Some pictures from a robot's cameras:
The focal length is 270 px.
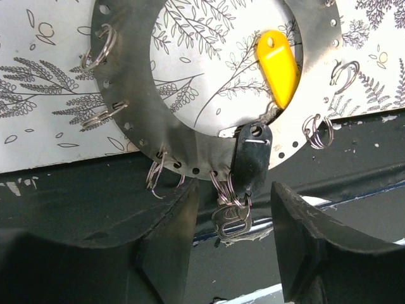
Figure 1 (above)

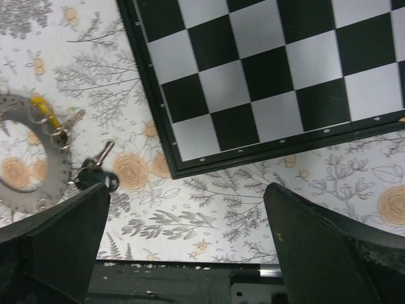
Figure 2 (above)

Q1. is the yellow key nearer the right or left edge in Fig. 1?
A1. right

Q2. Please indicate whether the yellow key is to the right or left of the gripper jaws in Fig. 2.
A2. left

